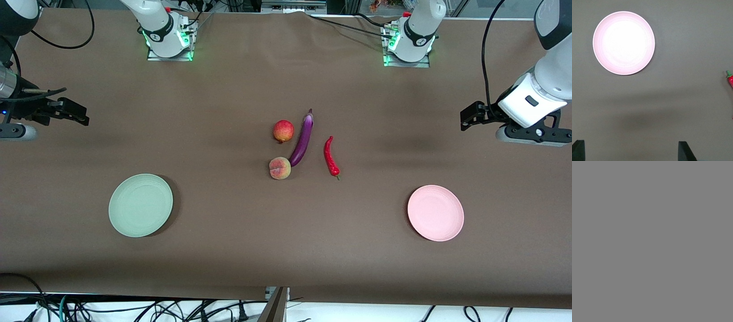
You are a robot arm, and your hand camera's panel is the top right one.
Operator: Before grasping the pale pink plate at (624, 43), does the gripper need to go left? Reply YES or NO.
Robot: YES
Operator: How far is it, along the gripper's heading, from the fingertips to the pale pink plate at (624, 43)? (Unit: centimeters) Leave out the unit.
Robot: 36.7
